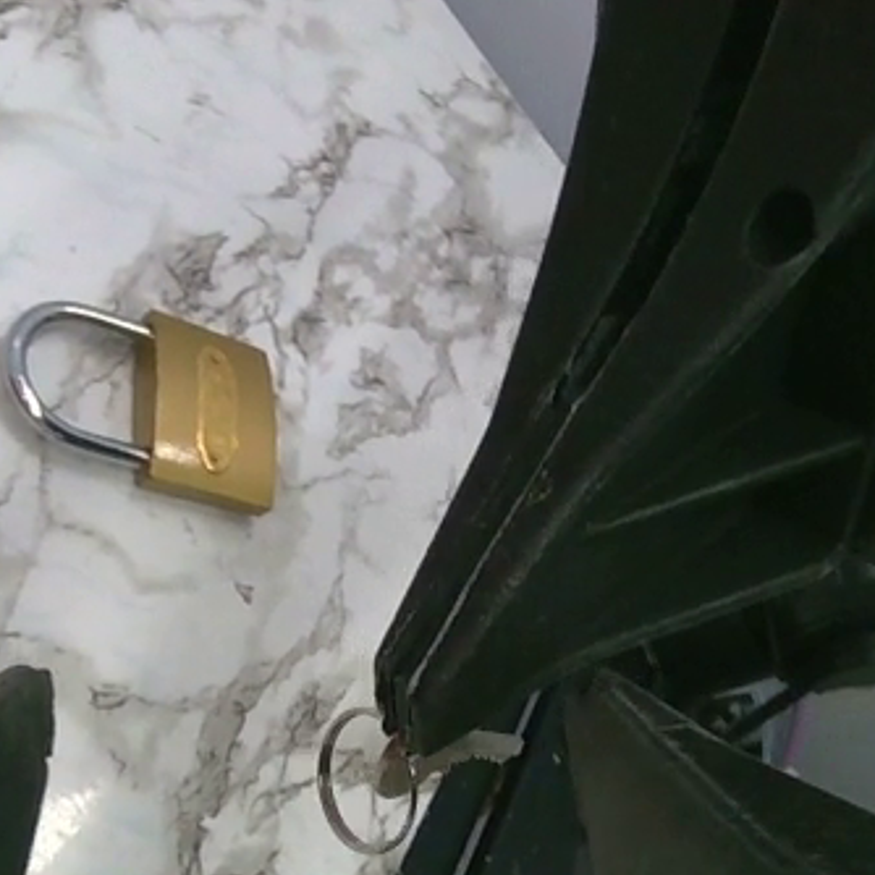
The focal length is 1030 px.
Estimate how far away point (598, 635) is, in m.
0.15
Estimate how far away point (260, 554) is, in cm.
37.7
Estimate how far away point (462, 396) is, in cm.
49.0
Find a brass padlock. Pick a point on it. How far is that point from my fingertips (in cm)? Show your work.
Where the fingertips would meet: at (306, 694), depth ~ 14.9 cm
Brass padlock: at (205, 420), depth ~ 35.8 cm
Forward = object depth - fingertip depth = 35.8 - 14.9 = 20.9 cm
Right of the fingertips ~ -4.4 cm
Down from the fingertips ~ -6.9 cm
Distance = sqrt(forward**2 + right**2 + down**2) = sqrt(20.9**2 + (-4.4)**2 + (-6.9)**2) = 22.4 cm
